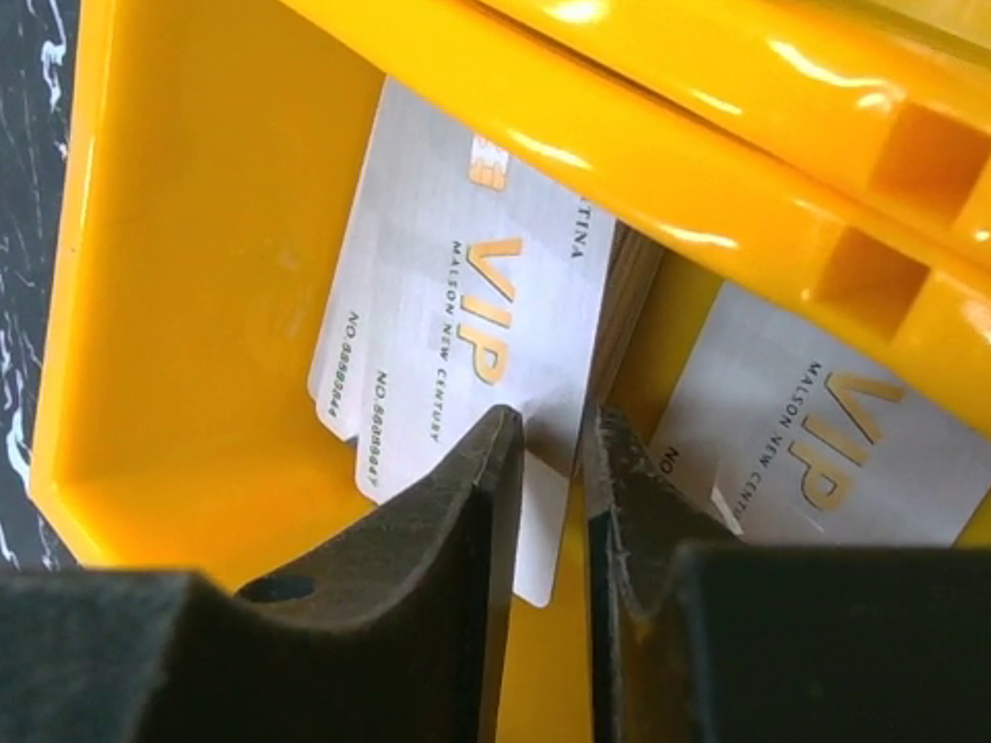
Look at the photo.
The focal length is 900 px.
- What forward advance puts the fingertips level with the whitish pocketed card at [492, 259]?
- About 2.2 centimeters along the axis.
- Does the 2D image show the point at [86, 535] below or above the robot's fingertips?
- In the 2D image, the point at [86, 535] is below the robot's fingertips.
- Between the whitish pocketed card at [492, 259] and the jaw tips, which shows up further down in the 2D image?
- The jaw tips are further down in the 2D image.
